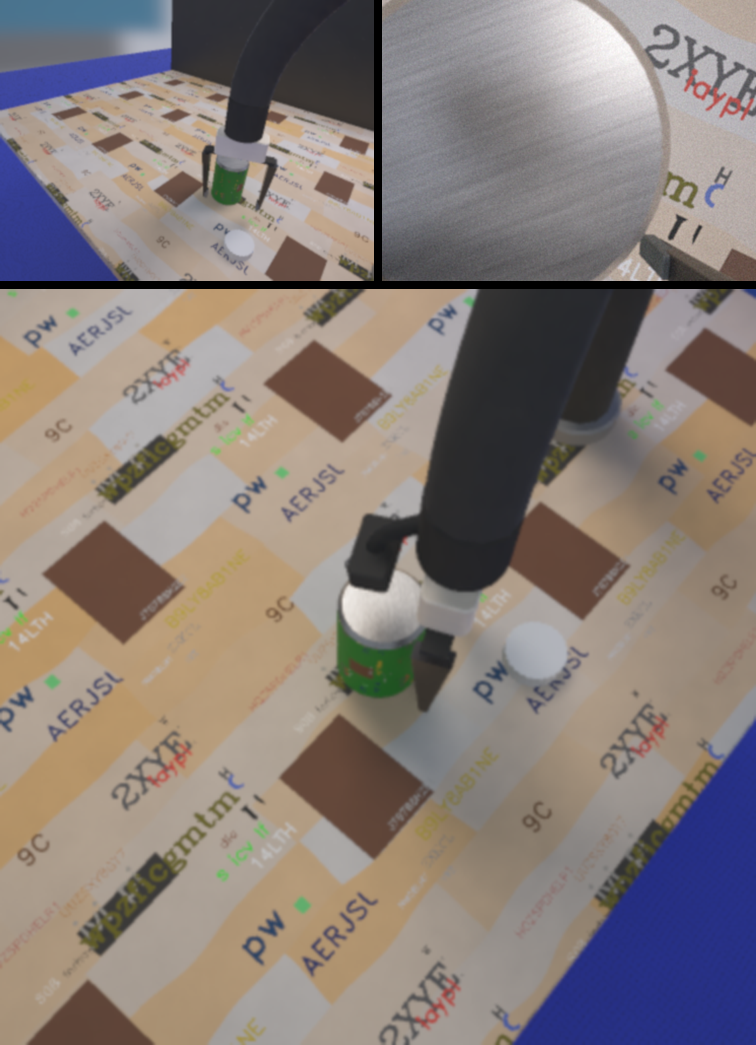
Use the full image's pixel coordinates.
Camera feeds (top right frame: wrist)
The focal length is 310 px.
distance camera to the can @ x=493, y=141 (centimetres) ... 6
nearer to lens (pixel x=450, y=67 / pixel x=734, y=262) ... pixel x=450, y=67
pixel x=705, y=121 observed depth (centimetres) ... 19
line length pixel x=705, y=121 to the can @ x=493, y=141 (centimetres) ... 16
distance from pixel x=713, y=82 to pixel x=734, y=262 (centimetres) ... 11
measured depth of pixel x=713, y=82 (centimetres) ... 19
